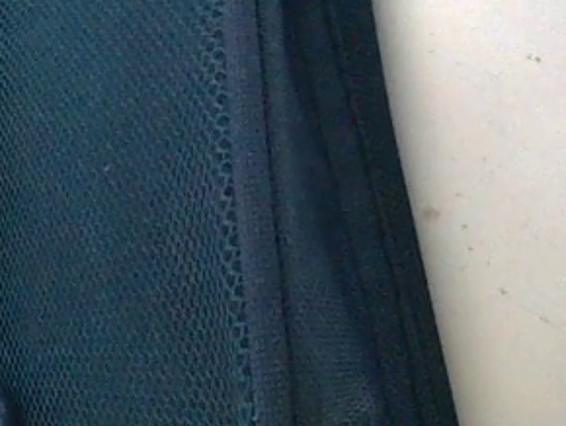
lens-to-bag at pixel column 135, row 145 distance: 4.6 inches.
the spot at column 127, row 92 camera range: 4.6 inches.
the spot at column 12, row 53 range from camera: 5.5 inches.
the spot at column 522, row 20 observed depth: 3.7 inches.
measured depth of the spot at column 215, row 2: 4.1 inches.
extra camera distance the spot at column 26, row 14 compared to the spot at column 354, row 278: 1.1 inches.
